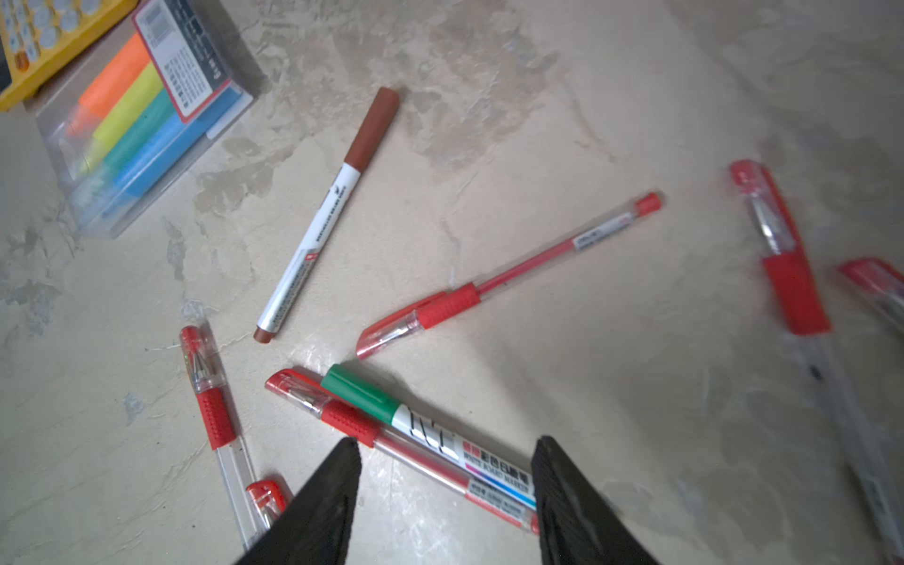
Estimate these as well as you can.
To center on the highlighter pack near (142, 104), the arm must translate left.
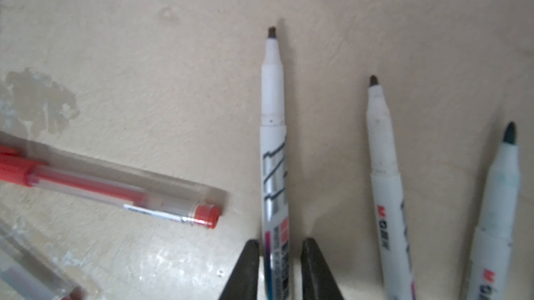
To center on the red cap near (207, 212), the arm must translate left.
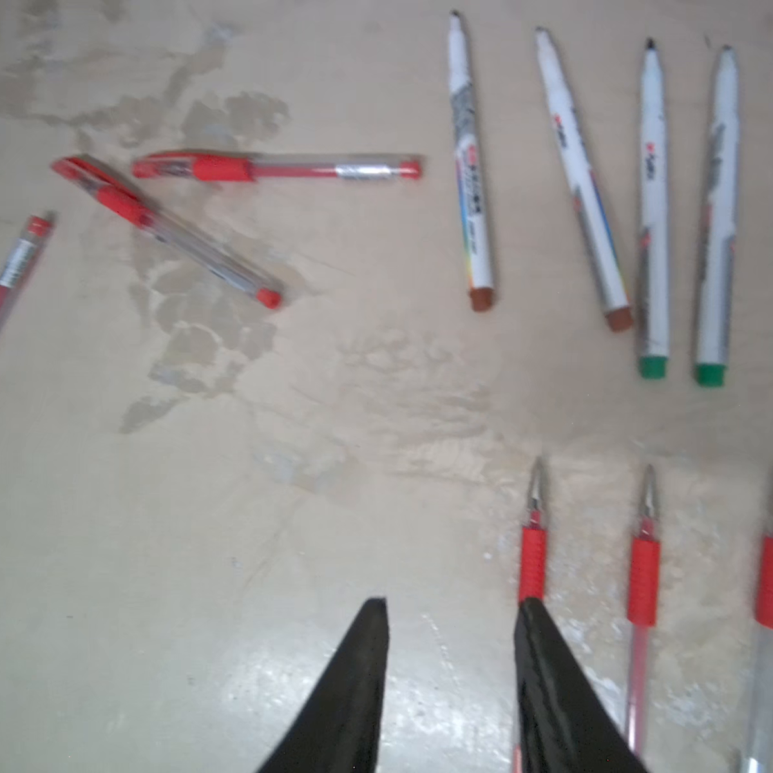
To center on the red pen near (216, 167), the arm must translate left.
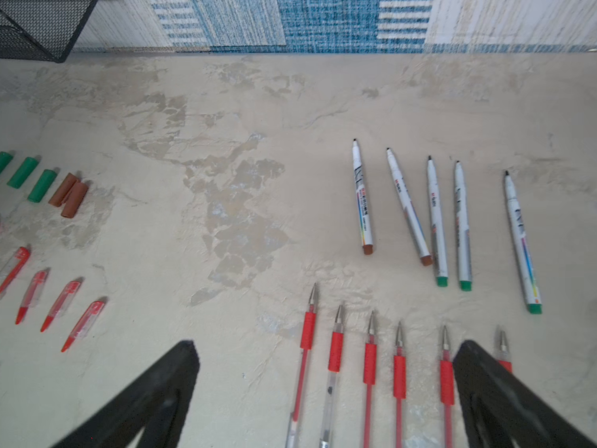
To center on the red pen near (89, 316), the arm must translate left.
